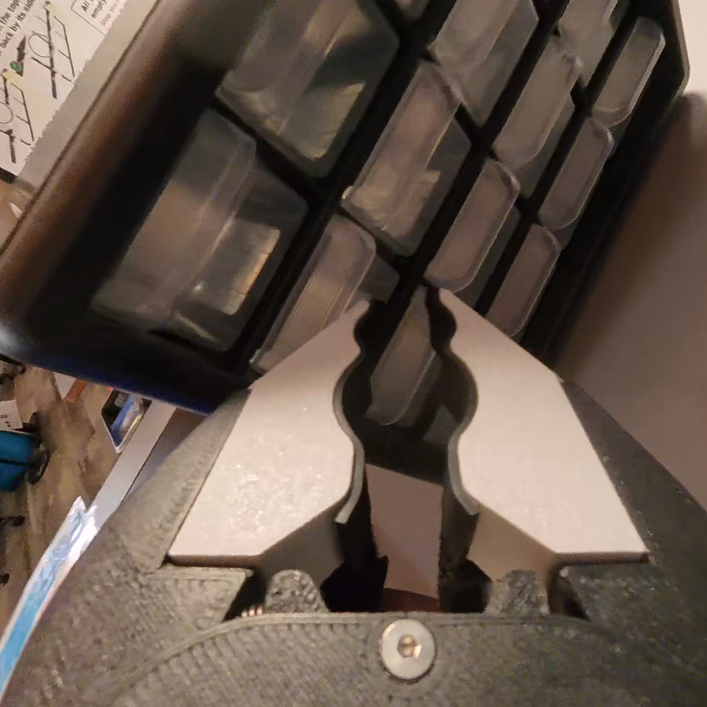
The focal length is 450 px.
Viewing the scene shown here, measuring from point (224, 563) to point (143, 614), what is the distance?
11mm

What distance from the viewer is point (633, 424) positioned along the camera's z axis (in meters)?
0.19

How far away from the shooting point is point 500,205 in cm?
17.7

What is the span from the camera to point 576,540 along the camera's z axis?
6.2 cm

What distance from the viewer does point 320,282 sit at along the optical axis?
145 millimetres

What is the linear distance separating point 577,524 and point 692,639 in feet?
0.06

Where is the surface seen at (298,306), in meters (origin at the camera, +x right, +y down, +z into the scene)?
(-0.016, -0.016, 0.144)

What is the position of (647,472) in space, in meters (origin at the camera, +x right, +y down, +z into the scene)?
(0.050, 0.020, 0.070)

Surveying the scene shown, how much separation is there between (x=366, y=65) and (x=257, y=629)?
0.481 feet

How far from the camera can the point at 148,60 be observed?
9.9 centimetres

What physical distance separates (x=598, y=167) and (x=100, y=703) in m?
0.24

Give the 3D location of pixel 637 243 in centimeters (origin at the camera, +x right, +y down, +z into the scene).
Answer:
(15.5, -6.1, 22.3)

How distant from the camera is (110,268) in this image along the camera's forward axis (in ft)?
0.35

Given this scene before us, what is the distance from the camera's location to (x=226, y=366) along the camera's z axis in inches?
5.16

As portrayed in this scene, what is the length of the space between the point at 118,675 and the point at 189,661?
1.0 cm

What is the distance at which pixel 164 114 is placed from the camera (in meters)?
0.10

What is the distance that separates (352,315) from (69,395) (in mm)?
1669

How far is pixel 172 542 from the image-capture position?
0.07m
